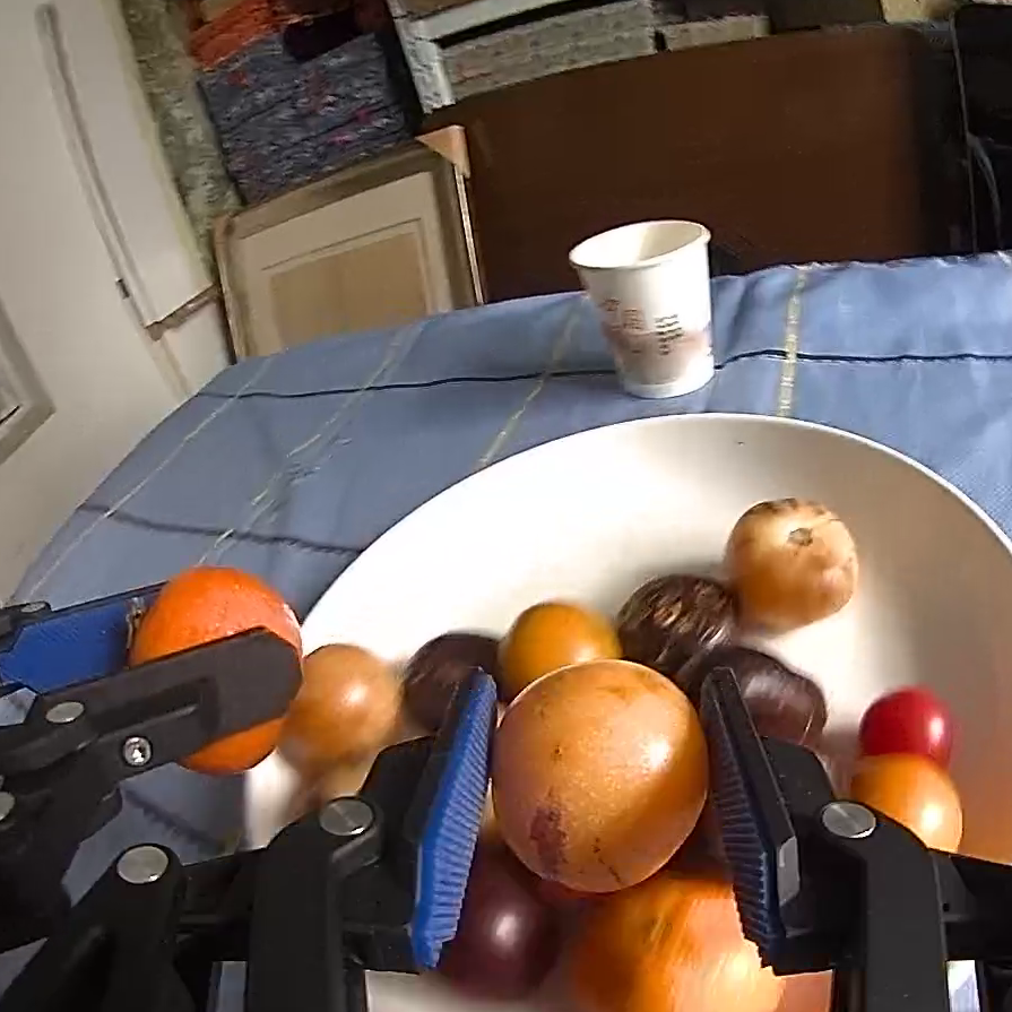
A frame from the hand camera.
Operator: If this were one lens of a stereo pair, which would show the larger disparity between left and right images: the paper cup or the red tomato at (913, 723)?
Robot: the red tomato
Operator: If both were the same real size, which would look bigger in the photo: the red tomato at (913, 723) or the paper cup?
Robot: the red tomato
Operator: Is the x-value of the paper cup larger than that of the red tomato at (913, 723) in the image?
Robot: no
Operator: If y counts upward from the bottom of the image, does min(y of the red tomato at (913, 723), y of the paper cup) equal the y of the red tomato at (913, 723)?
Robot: yes
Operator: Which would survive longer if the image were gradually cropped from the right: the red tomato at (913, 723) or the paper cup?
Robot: the paper cup
